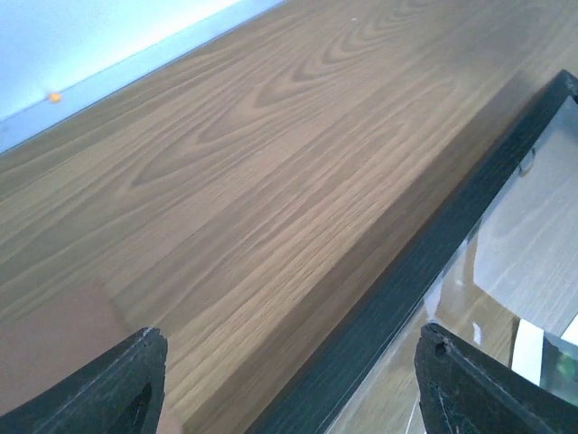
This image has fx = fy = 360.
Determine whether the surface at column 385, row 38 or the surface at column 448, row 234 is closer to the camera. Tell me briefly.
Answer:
The closer one is the surface at column 448, row 234.
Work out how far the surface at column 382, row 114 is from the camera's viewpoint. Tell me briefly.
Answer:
I'd say 24.6 cm.
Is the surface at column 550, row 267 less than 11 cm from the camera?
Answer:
no
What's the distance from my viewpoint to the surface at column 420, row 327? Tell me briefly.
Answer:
It's 19.2 cm away.
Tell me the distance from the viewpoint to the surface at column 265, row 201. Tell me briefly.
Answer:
That's 20.6 cm.
